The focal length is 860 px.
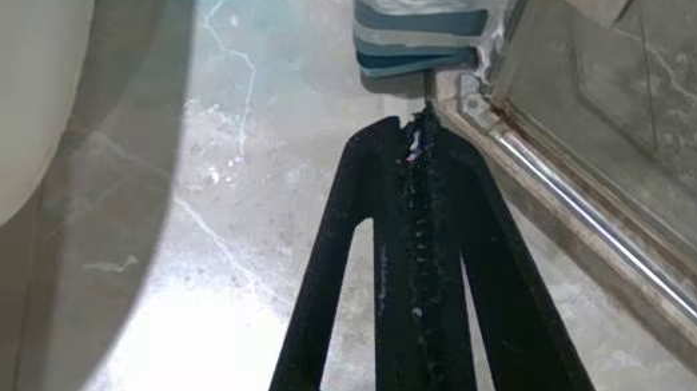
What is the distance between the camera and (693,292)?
0.70 meters

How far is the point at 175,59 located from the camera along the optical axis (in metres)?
0.78

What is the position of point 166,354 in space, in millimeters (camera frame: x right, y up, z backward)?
(-148, -129, -689)

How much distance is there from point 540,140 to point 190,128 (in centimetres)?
30.2

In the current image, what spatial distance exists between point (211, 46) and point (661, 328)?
18.21 inches

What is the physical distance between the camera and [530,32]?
60.5cm

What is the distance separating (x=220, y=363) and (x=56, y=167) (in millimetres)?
224

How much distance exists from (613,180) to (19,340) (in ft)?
1.61

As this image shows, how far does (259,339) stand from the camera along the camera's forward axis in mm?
699

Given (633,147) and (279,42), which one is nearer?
(633,147)

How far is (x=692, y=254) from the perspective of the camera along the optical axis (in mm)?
671

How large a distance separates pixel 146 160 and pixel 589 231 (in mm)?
382

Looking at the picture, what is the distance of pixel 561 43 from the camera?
591mm

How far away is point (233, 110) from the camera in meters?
0.77

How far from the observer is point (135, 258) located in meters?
0.71

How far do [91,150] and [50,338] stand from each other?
0.547ft

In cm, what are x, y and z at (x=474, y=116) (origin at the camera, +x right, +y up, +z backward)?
(10.5, 6.6, -72.9)

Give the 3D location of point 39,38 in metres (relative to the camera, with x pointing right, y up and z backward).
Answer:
(-0.252, 0.128, -0.691)

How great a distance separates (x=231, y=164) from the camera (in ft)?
2.46
